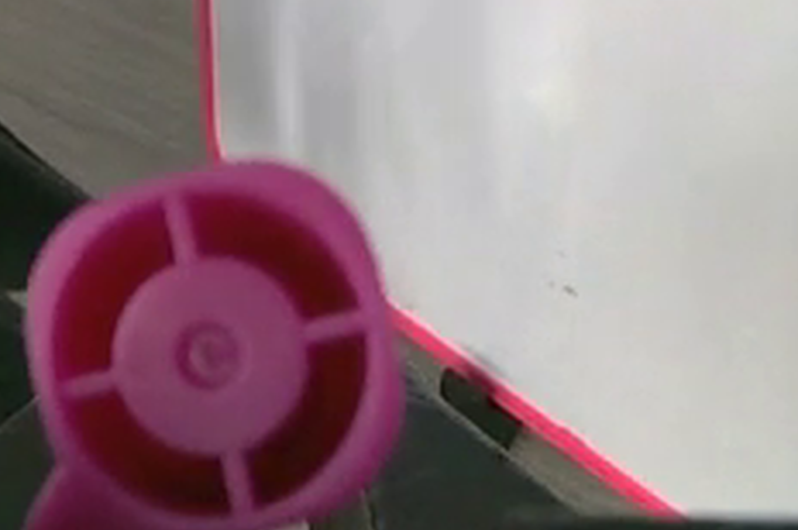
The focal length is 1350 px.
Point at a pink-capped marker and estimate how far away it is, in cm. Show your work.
Position in the image: (218, 376)
Edges: (36, 383), (400, 383)
Apparent size = 400 - 36 = 364 px
Real size: about 1.8 cm
Distance = focal length * real size / apparent size = 1350 * 1.8 / 364 = 6.7 cm
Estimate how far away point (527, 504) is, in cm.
8.4
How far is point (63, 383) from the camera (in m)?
0.066
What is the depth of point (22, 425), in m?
0.099
